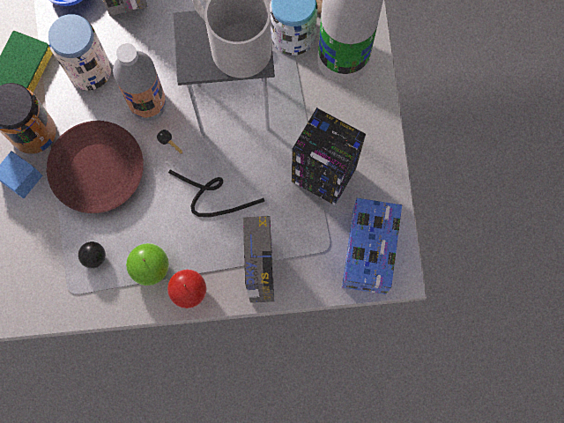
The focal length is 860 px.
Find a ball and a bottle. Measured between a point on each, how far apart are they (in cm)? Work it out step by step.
Ball: at (92, 255), depth ≈ 134.3 cm
Bottle: at (139, 83), depth ≈ 129.8 cm
Gap in the image plane ≈ 27.4 cm
Depth gap = 134.3 - 129.8 = 4.5 cm
Straight-line distance = √(gap in the image plane² + depth gap²) = √(27.4² + 4.5²) = 27.8 cm
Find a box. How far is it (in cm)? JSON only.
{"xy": [326, 156], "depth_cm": 123.9}
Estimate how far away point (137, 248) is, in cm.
133.4
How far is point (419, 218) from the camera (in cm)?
235.1
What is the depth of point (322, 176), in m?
1.290
